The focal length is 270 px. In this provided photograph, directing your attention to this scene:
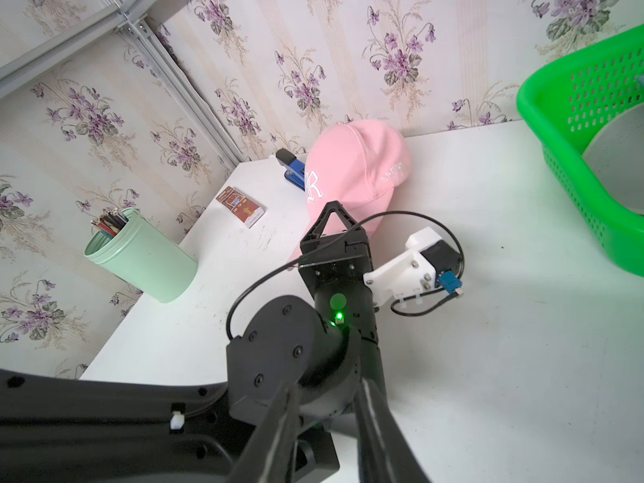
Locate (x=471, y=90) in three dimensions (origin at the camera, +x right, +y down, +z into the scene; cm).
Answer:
(25.1, -23.7, 45.5)

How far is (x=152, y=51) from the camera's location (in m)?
0.625

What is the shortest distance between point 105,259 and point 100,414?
1.317 ft

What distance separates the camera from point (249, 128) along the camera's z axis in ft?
2.438

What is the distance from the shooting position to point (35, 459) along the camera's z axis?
0.393 ft

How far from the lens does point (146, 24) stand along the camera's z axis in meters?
0.603

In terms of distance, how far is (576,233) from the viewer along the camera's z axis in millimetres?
292

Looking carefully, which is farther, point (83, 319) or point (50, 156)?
point (83, 319)

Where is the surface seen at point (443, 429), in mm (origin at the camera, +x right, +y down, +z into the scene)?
(110, 158, 245)

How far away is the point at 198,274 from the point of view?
0.562 metres

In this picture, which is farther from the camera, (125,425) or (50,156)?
(50,156)

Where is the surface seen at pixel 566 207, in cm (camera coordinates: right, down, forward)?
(28.3, -3.7, 31.3)

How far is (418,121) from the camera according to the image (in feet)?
1.730

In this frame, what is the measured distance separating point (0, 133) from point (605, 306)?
34.59 inches

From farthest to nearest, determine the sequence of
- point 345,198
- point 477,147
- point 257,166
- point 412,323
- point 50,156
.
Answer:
1. point 257,166
2. point 50,156
3. point 477,147
4. point 345,198
5. point 412,323

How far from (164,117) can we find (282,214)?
420mm

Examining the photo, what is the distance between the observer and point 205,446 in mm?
166

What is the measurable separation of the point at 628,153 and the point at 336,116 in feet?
1.515

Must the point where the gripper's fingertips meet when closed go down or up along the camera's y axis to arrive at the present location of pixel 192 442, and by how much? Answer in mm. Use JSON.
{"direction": "down", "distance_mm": 62}

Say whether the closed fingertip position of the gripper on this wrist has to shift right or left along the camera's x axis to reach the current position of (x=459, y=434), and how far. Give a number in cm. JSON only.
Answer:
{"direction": "right", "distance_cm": 12.0}

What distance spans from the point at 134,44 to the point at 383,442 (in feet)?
2.764

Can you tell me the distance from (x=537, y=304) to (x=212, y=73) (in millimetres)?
763

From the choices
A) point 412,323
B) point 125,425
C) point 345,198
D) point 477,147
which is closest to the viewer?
point 125,425

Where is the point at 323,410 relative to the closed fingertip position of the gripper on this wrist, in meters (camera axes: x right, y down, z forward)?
(0.001, 0.044, 0.066)

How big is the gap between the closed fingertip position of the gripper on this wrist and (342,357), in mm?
69

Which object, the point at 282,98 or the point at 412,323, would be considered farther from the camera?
the point at 282,98

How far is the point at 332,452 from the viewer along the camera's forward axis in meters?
0.212
